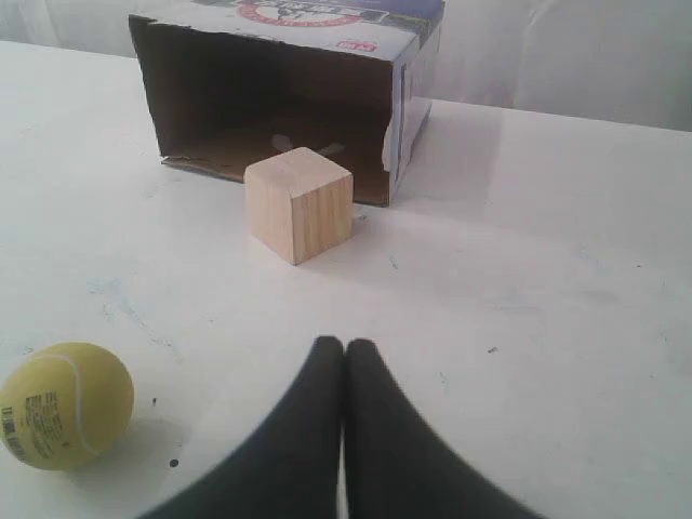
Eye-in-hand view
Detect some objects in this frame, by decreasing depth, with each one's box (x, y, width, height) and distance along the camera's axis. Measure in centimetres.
open cardboard box: [130, 0, 313, 205]; 60.9 cm
wooden cube: [244, 148, 108, 117]; 37.6 cm
yellow tennis ball: [0, 343, 134, 127]; 23.9 cm

